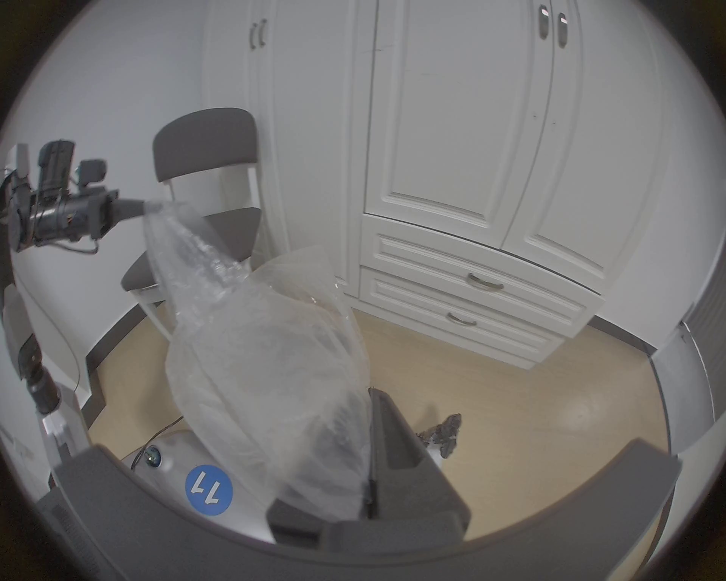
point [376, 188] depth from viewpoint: 503 millimeters
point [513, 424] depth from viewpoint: 496 millimeters
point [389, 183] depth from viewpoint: 481 millimeters
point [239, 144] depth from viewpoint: 479 millimeters
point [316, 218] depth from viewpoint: 652 millimeters
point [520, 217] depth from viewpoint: 382 millimeters
